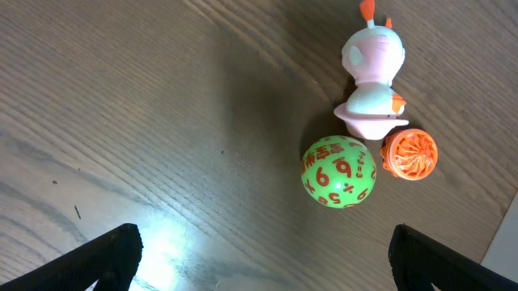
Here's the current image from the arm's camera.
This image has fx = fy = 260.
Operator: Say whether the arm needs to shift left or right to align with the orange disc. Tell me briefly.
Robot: Right, as far as I can tell.
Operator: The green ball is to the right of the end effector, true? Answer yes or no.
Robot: yes
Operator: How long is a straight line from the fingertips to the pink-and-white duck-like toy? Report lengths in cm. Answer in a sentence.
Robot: I estimate 20.9 centimeters.
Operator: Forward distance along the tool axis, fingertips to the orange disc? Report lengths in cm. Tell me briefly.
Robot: About 16.1 centimeters, forward only.
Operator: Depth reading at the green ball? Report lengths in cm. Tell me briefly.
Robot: About 21.1 centimeters from the camera.
